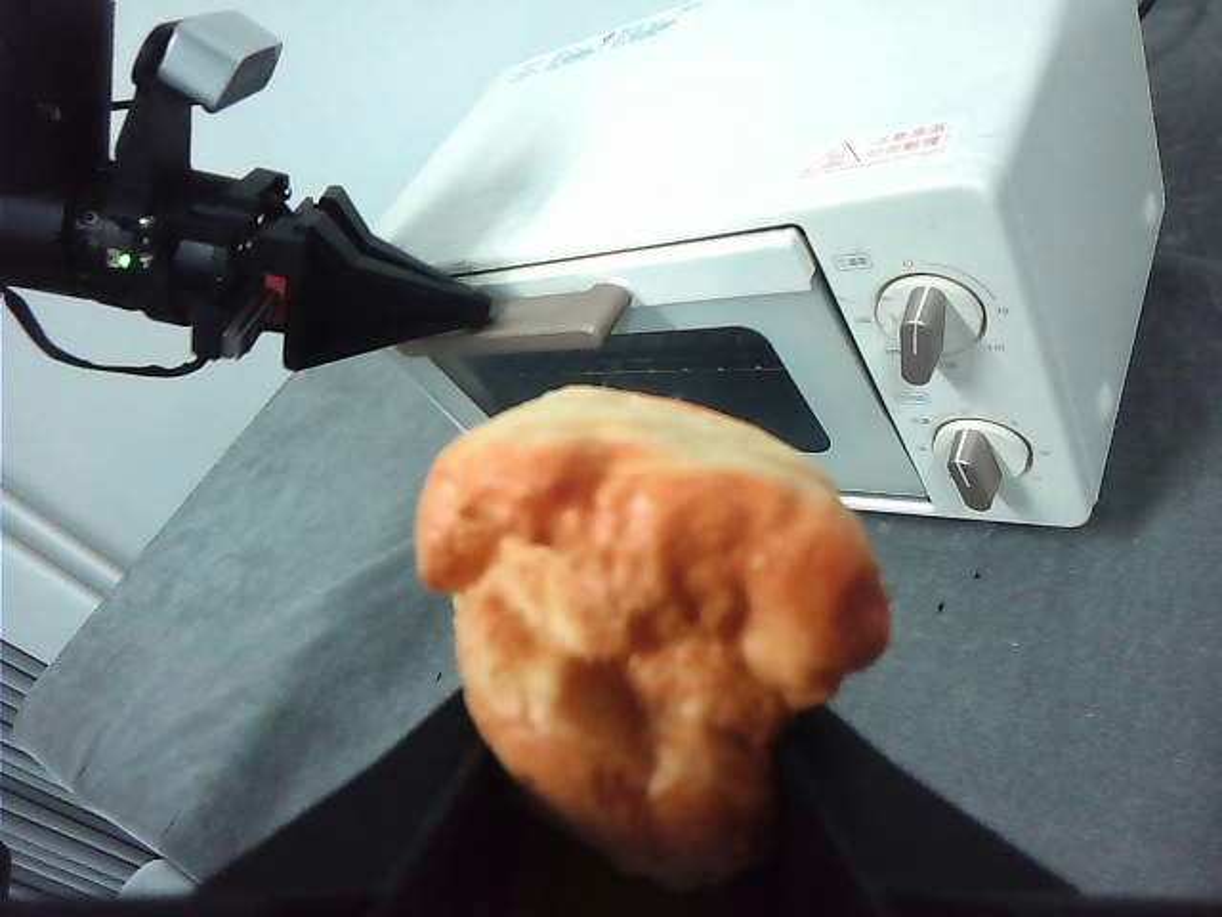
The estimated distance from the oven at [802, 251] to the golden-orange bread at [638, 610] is 24.6 cm.
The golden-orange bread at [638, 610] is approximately 4.3 cm in width.
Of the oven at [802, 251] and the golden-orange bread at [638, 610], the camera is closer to the golden-orange bread.
